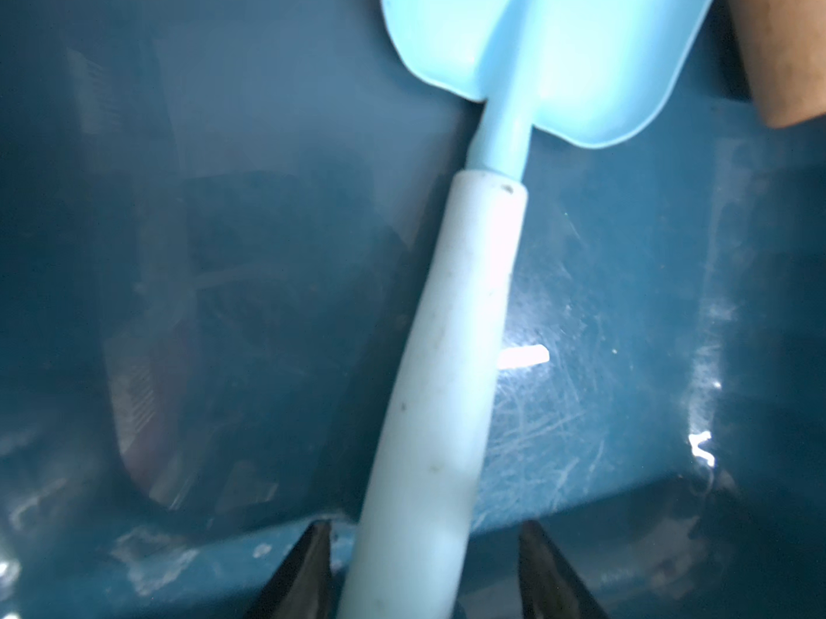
To set a sponge in the opposite half of the image from the shovel, should the robot put it in the left or right half?
A: left B: right
A
Suppose a detector swapped the horizontal pixel positions of the shovel and the wooden handle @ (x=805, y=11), with x growing rightward. Would the x-value it gives the shovel be too small or too large?
A: too large B: too small
A
The wooden handle would end up on which side, right or left, if the picture were turned through 180°?
A: right B: left
B
